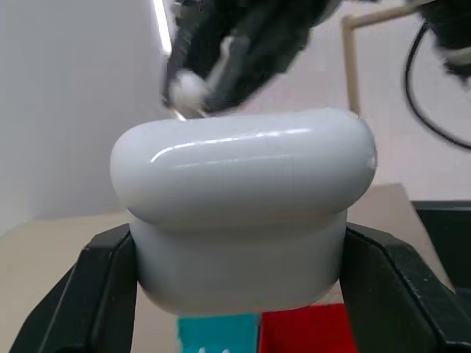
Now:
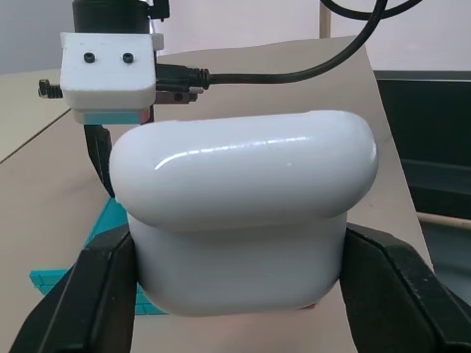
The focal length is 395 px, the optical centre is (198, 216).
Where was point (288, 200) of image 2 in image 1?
moved
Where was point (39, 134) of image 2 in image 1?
hidden
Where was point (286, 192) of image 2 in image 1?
moved
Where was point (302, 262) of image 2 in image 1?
moved
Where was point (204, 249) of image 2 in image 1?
moved
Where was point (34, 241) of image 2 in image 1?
out of view
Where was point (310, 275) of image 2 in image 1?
moved
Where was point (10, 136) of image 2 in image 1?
hidden
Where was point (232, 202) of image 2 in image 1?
moved
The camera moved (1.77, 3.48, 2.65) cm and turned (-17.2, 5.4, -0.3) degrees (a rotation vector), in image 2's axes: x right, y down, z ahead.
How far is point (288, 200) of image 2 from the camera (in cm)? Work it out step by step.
Same point in image 1: it moved, so can't triangulate
Depth ≈ 7.3 cm
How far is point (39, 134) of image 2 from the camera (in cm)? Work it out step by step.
Same point in image 1: hidden, so can't triangulate
Depth ≈ 47.5 cm
